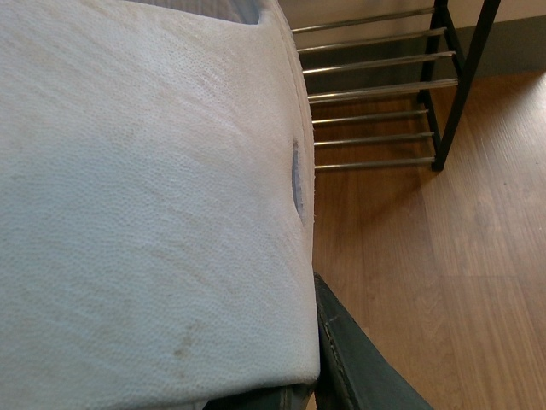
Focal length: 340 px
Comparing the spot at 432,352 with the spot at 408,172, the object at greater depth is the spot at 408,172.
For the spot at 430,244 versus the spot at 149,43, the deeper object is the spot at 430,244.
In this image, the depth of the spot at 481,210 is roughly 21.3 inches.
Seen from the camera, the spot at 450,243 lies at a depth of 20.7 inches.
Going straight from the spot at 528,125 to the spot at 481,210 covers 8.0 inches.
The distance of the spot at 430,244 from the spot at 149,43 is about 21.5 inches.
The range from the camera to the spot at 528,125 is 23.7 inches.
